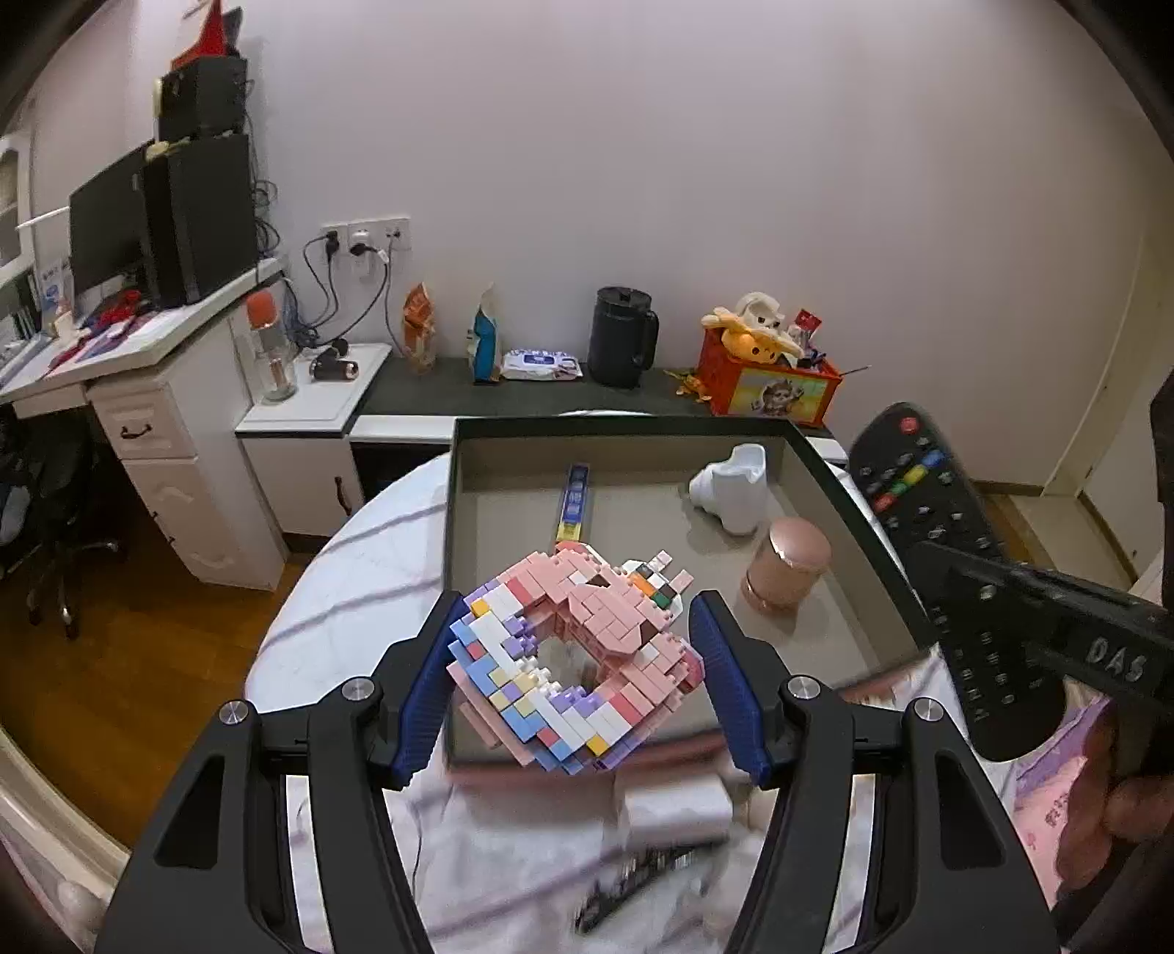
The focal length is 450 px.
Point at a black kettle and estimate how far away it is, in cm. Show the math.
Location: (625, 326)
Endpoints: (591, 332), (656, 342)
Span in pixels = √((656 - 591)² + (342 - 332)²) = 66 px
Physical span ≈ 15.5 cm
Distance from the camera = focal length × physical span / span in pixels = 450 × 15.5 / 66 = 105.7 cm
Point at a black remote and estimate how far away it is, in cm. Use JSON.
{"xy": [902, 465], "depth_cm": 14.3}
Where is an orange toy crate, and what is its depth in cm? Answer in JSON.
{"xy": [743, 389], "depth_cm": 99.1}
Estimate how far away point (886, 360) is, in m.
1.190
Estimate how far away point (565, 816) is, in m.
0.176
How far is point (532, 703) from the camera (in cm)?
8.1
